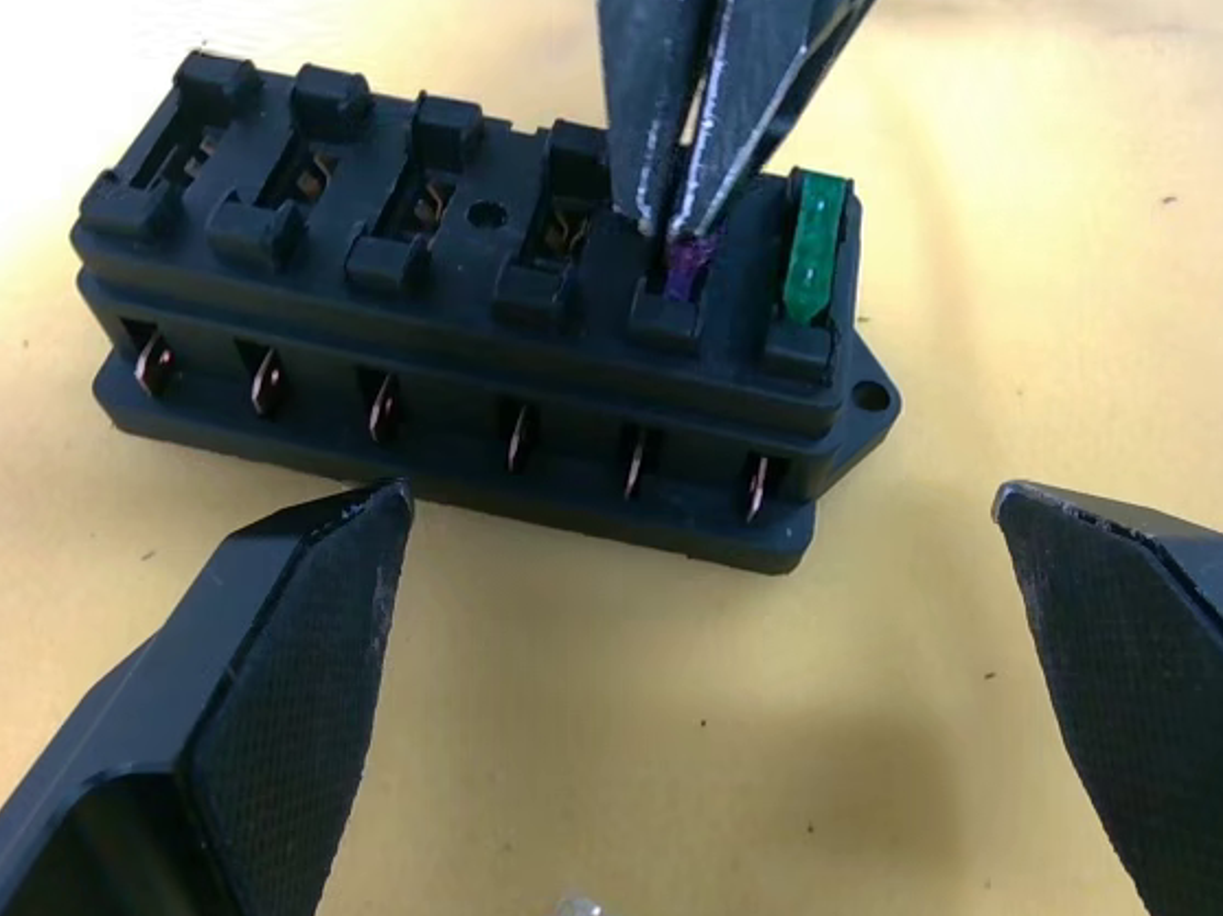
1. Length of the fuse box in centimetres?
Roughly 10.4 cm
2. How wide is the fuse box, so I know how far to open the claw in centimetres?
Roughly 4.8 cm
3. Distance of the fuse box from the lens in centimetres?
Roughly 9.8 cm
